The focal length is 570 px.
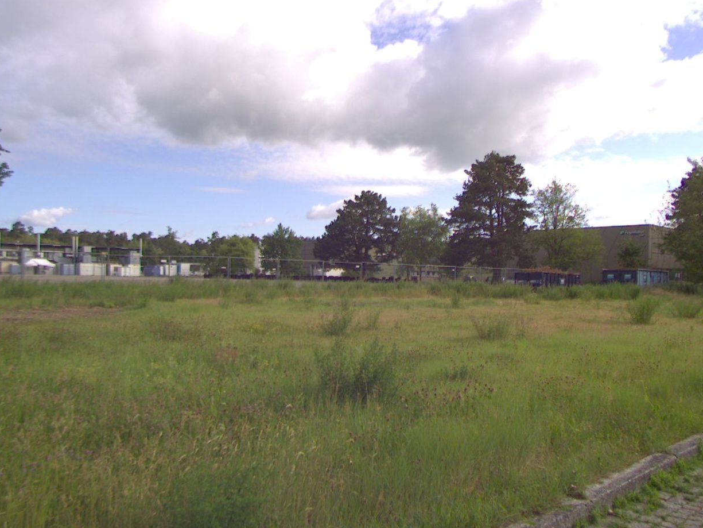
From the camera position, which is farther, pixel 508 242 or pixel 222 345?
pixel 508 242

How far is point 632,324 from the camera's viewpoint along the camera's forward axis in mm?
16506

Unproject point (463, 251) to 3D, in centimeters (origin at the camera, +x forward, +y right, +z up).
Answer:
(7966, 1550, 156)

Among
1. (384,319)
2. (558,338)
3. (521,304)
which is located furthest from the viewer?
(521,304)

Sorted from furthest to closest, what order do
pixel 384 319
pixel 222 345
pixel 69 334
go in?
pixel 384 319 > pixel 69 334 > pixel 222 345

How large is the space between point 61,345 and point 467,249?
7295 centimetres

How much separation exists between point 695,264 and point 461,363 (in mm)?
45131

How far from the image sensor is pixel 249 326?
1258 centimetres

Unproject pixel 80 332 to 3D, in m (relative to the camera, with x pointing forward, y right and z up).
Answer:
(10.81, -5.25, -1.28)

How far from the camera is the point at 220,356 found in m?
7.51

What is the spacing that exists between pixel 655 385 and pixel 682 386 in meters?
0.37

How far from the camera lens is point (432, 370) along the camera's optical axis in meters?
7.91

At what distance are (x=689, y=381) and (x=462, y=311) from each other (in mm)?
13824

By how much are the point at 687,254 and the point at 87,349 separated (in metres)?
45.4

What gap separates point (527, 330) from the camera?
13.6 m

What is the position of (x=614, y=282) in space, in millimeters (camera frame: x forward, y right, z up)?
(34953, 15803, -1111)

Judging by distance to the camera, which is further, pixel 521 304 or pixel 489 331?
pixel 521 304

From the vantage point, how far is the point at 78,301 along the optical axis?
62.3 feet

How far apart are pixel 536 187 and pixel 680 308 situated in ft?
194

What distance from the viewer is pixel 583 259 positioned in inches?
3152

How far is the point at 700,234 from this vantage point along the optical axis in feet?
147

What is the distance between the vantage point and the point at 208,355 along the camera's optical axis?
8131 millimetres

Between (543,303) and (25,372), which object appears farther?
(543,303)
